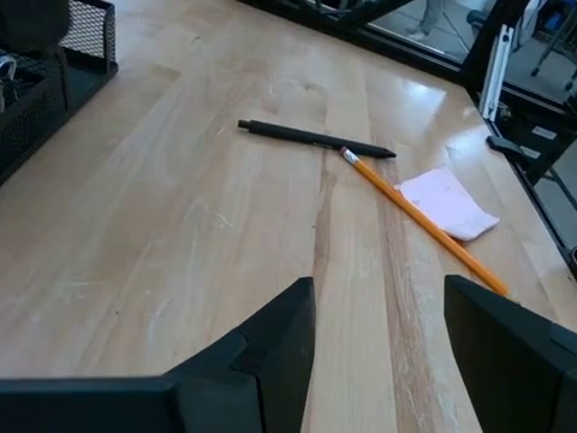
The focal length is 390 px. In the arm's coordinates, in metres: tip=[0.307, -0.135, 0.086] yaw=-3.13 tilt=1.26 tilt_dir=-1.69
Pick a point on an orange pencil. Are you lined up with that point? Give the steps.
Orange pencil: at (473, 264)
Where the gripper would land if it went straight down: (282, 421)
Error right in the picture ≈ 0.124 m
Error up in the picture ≈ 0.128 m
Picture right, in the arm's axes = (cos(yaw), sin(yaw)) = (cos(-3.13), sin(-3.13)) = (-1.000, -0.012)
Picture up, in the arm's axes = (-sin(yaw), cos(yaw)) = (0.012, -1.000)
Move = error right × picture right + error up × picture up = 0.124 × (-1.000, -0.012) + 0.128 × (0.012, -1.000) = (-0.122, -0.129) m
Goal = tip + move = (0.307, -0.135) + (-0.122, -0.129) = (0.185, -0.264) m
Distance to move = √((-0.122)² + (-0.129)²) = 0.178 m
Lined up (within 0.02 m)? 0.178 ≥ 0.02, so no
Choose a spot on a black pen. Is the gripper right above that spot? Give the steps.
Black pen: at (261, 128)
Where the gripper would land if it went straight down: (282, 421)
Error right in the picture ≈ -0.048 m
Error up in the picture ≈ 0.220 m
Picture right, in the arm's axes = (cos(yaw), sin(yaw)) = (cos(-3.13), sin(-3.13)) = (-1.000, -0.012)
Picture up, in the arm's axes = (-sin(yaw), cos(yaw)) = (0.012, -1.000)
Move = error right × picture right + error up × picture up = -0.048 × (-1.000, -0.012) + 0.220 × (0.012, -1.000) = (0.051, -0.219) m
Goal = tip + move = (0.307, -0.135) + (0.051, -0.219) = (0.358, -0.354) m
Distance to move = √(0.051² + (-0.219)²) = 0.225 m
Lined up (within 0.02 m)? 0.225 ≥ 0.02, so no
